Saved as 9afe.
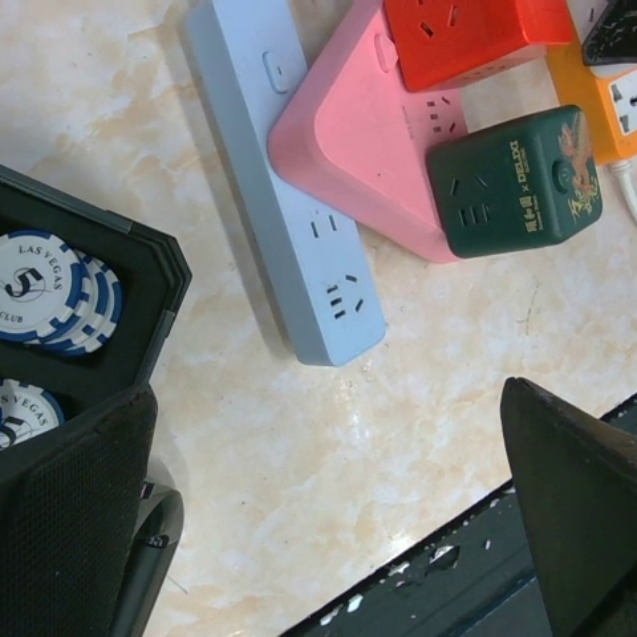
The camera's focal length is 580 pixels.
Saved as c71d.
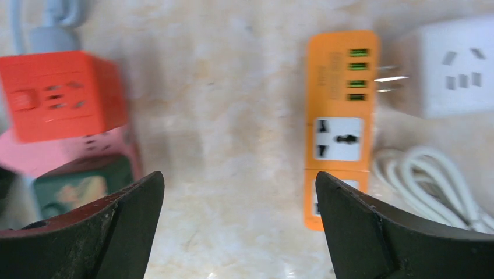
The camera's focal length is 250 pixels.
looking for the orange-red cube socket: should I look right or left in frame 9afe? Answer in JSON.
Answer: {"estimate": "right"}
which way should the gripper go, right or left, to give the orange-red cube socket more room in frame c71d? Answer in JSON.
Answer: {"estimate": "right"}
